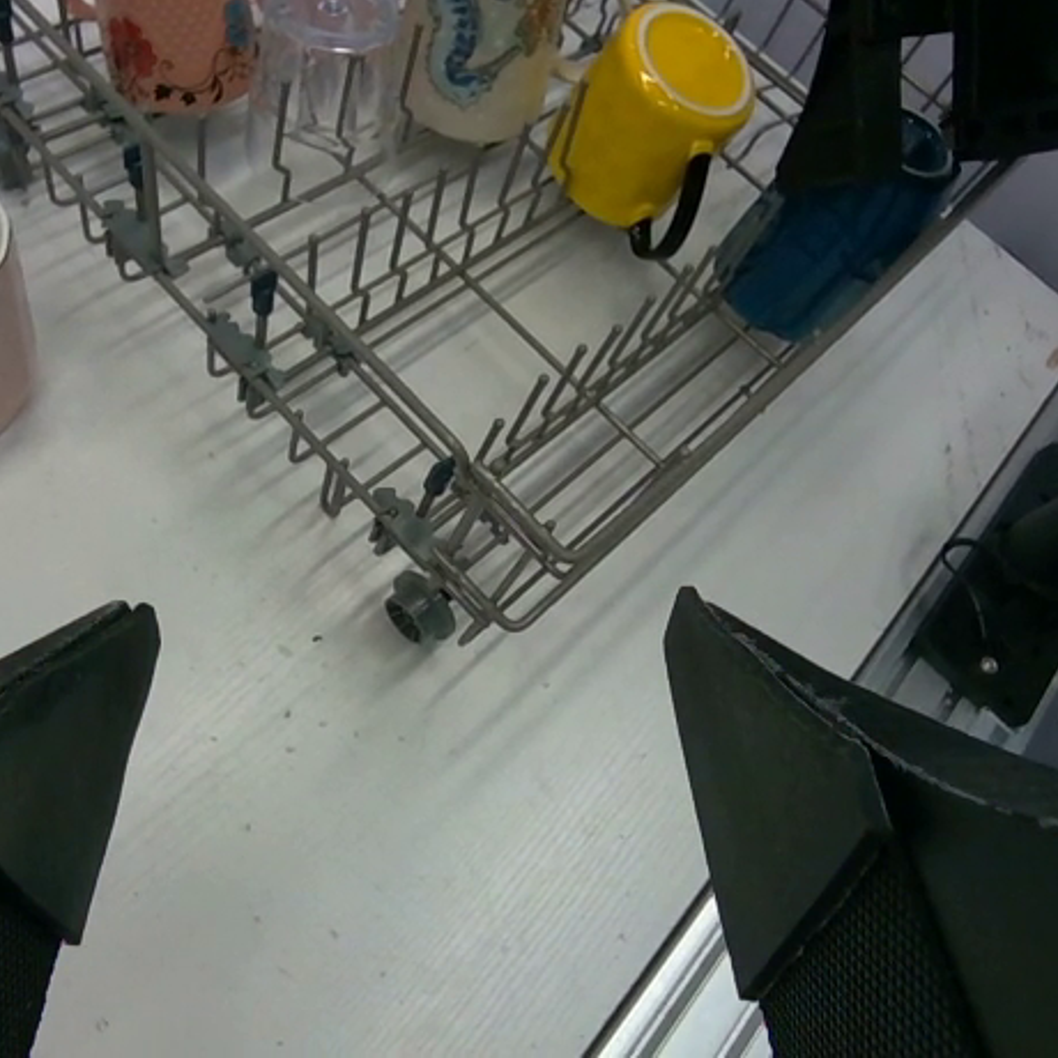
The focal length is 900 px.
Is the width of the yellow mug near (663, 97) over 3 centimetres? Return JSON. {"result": true}
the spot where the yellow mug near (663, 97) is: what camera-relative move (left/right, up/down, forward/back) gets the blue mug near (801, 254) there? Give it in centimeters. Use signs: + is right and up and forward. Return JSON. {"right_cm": -8, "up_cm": 7, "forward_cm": -2}
